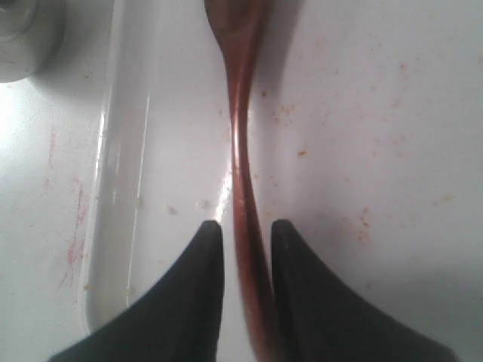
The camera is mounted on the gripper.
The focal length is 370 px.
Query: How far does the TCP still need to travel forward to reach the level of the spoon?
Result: Approx. 4.3 cm.
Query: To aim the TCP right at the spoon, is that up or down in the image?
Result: Up in the wrist-cam view.
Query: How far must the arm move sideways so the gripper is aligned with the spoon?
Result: From here, 0.5 cm right.
